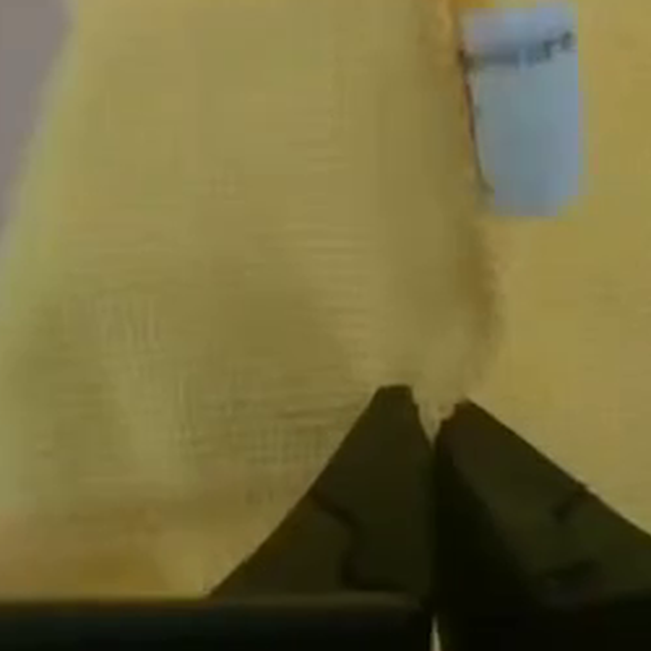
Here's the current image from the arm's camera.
End to end, the small white tag at 522,37 spans about 0.03 m.
Along the camera's viewing axis, the small white tag at 522,37 is 0.13 m out.
